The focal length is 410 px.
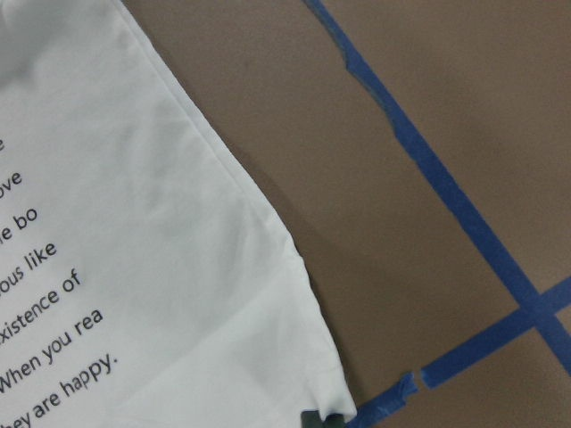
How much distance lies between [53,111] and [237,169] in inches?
4.42

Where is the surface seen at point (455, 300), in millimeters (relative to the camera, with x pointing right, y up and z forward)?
(77, -40, 189)

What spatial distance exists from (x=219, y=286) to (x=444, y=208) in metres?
0.115

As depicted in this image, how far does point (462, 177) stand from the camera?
0.627ft

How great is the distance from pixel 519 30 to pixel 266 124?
0.126 meters

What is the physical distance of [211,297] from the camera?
207 millimetres

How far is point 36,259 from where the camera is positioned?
22.4 cm

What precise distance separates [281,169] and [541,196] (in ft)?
0.392

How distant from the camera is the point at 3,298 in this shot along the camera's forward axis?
22.6 centimetres

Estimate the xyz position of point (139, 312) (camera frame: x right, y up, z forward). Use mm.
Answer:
(-76, -52, 214)

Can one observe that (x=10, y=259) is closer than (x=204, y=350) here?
No

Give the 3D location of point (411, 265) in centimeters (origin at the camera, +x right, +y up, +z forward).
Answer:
(5.9, -2.5, 19.3)

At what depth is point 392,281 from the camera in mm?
194

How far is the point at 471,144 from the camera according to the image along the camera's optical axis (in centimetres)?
19.1

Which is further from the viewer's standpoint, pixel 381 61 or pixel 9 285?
pixel 9 285

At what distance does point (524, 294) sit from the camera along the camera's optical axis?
184 mm

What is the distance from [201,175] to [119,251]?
0.060 meters

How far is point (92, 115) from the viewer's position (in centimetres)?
22.4

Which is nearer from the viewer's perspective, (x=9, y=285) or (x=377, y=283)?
(x=377, y=283)

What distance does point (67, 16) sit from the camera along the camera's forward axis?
0.227 metres
